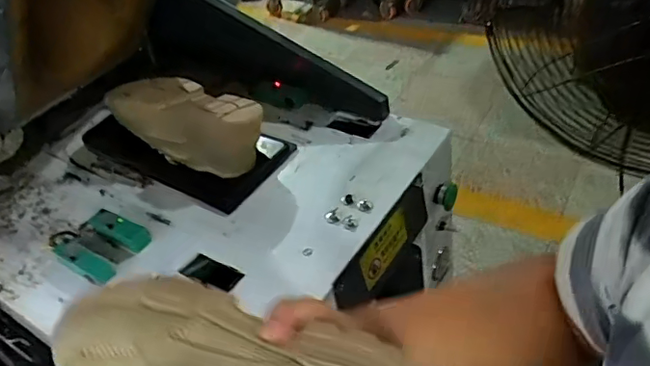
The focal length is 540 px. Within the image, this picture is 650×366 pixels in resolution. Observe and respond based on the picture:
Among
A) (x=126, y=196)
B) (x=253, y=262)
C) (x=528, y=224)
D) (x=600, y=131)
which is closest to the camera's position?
(x=253, y=262)

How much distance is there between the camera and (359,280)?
2.087 feet

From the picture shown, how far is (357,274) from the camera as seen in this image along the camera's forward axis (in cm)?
63.1

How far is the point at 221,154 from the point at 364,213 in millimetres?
203

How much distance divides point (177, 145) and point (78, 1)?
0.285 m

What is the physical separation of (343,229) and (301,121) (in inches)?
9.64

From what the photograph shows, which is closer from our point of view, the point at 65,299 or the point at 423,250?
the point at 65,299

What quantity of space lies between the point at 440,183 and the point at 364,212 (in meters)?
0.178

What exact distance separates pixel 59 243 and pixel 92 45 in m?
0.368

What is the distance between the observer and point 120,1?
0.842m

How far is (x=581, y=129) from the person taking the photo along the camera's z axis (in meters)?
0.870

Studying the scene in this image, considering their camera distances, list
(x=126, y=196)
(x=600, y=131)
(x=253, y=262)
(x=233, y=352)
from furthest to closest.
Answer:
(x=600, y=131)
(x=126, y=196)
(x=253, y=262)
(x=233, y=352)

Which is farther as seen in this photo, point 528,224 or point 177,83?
point 528,224

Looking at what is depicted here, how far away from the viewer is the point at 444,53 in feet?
9.086

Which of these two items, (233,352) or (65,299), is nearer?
(233,352)

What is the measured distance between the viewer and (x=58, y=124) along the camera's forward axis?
966 mm

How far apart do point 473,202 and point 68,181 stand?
136.6cm

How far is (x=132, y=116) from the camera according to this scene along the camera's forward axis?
78.6 cm

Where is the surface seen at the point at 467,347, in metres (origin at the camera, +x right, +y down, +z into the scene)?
(0.123, 0.142, 0.467)

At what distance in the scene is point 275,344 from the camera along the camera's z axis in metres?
0.386

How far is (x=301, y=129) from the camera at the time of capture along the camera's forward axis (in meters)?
0.820

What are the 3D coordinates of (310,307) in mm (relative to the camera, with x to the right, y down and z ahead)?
(-12, 96, 418)

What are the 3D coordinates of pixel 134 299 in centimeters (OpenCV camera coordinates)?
(-14.1, 8.6, 40.0)
